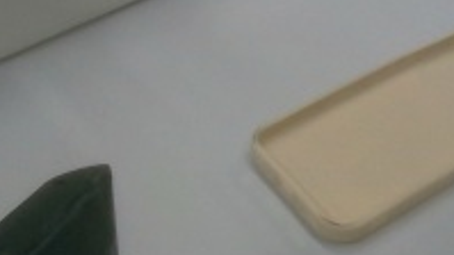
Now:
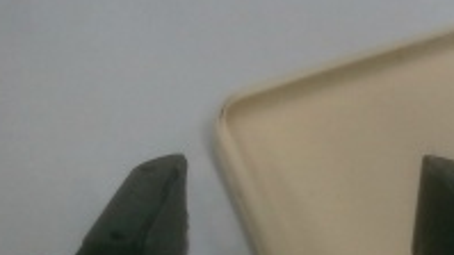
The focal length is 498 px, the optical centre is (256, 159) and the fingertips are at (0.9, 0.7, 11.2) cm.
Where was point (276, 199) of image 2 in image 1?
[305, 180]
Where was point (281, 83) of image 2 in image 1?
[290, 114]
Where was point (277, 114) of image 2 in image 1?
[293, 135]
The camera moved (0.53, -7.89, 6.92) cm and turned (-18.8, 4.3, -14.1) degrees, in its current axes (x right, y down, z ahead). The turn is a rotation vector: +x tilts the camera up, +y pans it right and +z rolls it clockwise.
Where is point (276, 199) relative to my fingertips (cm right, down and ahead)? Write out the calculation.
In image 1: (305, 180)
Lens distortion: small
With the camera's turn undone = (305, 180) rotated by (18.8, -4.3, 14.1) degrees = (282, 22)
Disparity in y = 22 − 199 = -177 px
Pixels from centre = 22 − 159 = -137 px
Depth = (focal length × move down − pixels from centre × move ahead) / disparity = (498 × (-7.89) − (-137) × 6.92) / (-177) = (-3929.22 − (-948.04)) / (-177) = -2981.18 / (-177) = 16.8 cm
Right of the camera = (x − centre x) × depth / focal length = (276 − 256) × 16.8 / 498 = 0.7 cm
Down from the camera = (y − centre y) × depth / focal length = (199 − 159) × 16.8 / 498 = 1.3 cm
From the fingertips = (right, down, depth) − fingertips = (0.7, 1.3, 16.8) − (0.9, 0.7, 11.2) = (-0.2, 0.6, 5.6) cm
Would the fingertips close on that exact spot? no
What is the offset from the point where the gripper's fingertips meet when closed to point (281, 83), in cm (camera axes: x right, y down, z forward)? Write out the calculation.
In image 1: (290, 114)
Lens distortion: small
With the camera's turn undone = (290, 114) rotated by (18.8, -4.3, 14.1) degrees = (286, -54)
Disparity in y = -54 − 83 = -137 px
Pixels from centre = -54 − 159 = -213 px
Depth = (focal length × move down − pixels from centre × move ahead) / disparity = (498 × (-7.89) − (-213) × 6.92) / (-137) = (-3929.22 − (-1473.96)) / (-137) = -2455.26 / (-137) = 17.9 cm
Right of the camera = (x − centre x) × depth / focal length = (281 − 256) × 17.9 / 498 = 0.9 cm
Down from the camera = (y − centre y) × depth / focal length = (83 − 159) × 17.9 / 498 = -2.7 cm
From the fingertips = (right, down, depth) − fingertips = (0.9, -2.7, 17.9) − (0.9, 0.7, 11.2) = (0.0, -3.4, 6.7) cm
Would the fingertips close on that exact spot? no
